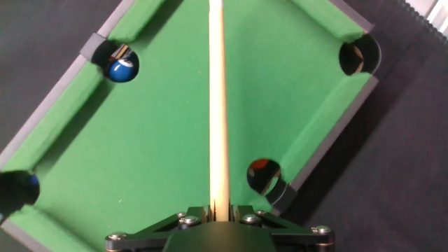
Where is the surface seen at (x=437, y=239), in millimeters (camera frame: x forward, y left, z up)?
(383, -257, -140)

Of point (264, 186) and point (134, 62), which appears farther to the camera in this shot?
point (264, 186)

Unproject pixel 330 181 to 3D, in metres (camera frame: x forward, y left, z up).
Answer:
(0.371, -0.122, -0.068)

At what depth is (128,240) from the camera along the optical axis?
0.121m

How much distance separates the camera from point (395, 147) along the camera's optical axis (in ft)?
1.232

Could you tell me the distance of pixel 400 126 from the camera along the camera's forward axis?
37.5 centimetres

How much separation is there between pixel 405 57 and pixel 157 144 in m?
0.300

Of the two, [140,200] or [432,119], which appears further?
[432,119]

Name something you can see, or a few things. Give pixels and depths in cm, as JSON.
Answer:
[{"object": "pool ball", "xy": [261, 166], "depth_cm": 33.9}, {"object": "blue ball", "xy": [123, 68], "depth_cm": 29.9}, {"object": "wooden cue", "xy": [217, 105], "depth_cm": 19.0}]

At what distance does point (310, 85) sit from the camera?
31.0 cm

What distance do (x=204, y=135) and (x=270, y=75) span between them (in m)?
0.087

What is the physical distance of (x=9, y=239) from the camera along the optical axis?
344 millimetres

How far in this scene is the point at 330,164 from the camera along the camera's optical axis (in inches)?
14.57

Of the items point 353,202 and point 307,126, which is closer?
point 307,126

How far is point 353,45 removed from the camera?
32.3 cm

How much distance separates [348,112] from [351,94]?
0.058ft

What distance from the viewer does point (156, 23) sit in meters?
0.297

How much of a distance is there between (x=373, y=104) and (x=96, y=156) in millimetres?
307
